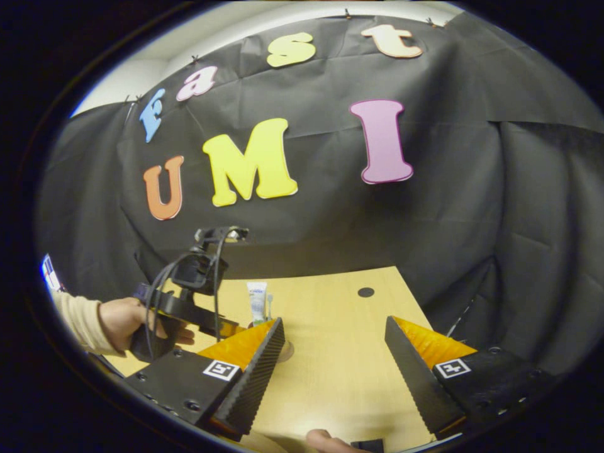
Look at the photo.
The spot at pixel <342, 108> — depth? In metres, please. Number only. 0.527
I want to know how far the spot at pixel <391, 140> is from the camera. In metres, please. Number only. 0.502
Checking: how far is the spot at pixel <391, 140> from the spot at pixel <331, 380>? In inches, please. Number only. 28.8
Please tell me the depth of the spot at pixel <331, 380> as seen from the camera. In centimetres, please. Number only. 29.7
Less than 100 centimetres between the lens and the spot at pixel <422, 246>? yes
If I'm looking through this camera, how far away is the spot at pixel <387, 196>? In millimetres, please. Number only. 578
